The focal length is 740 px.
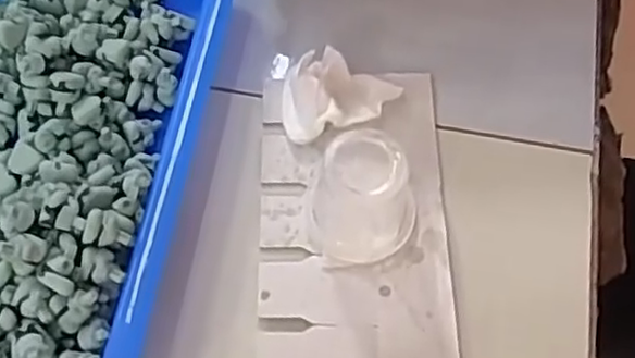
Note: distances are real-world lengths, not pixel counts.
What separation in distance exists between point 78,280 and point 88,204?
24mm

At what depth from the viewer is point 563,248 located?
0.26m

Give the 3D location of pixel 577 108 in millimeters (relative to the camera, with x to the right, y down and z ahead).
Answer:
(99, -27, 289)

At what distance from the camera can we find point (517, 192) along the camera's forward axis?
273mm

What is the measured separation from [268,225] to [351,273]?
0.03 m

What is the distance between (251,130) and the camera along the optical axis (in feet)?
0.92

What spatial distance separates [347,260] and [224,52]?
10.0cm

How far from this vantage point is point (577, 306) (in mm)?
257

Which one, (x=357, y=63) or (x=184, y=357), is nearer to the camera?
(x=184, y=357)

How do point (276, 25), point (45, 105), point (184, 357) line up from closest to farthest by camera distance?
1. point (184, 357)
2. point (45, 105)
3. point (276, 25)

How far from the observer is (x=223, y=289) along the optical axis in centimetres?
25.1

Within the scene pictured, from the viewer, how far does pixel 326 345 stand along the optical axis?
243 mm

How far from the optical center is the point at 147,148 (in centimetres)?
26.8

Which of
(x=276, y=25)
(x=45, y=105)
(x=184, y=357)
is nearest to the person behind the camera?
(x=184, y=357)

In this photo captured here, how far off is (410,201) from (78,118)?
0.12m

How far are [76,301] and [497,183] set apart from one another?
0.496 feet

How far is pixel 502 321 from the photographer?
0.823ft

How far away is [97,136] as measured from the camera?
26.4cm

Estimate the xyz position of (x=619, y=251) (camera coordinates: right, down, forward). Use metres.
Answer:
(0.110, 0.026, 0.282)

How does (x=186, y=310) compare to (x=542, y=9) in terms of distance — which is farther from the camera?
(x=542, y=9)

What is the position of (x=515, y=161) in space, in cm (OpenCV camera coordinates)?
(7.3, -0.7, 27.8)

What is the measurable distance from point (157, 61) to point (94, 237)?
0.08 m
